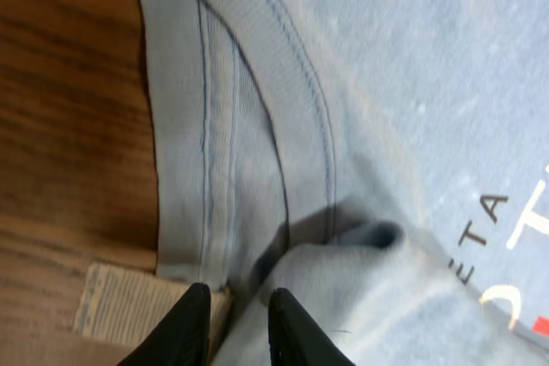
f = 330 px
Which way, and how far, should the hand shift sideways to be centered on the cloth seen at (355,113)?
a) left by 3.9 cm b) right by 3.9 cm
b
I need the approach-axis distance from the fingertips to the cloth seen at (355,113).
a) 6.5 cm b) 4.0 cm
b
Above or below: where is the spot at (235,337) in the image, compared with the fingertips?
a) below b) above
a
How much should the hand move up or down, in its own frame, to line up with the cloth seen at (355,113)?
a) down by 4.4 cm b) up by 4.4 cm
b
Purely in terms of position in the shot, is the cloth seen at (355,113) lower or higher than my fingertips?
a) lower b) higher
b
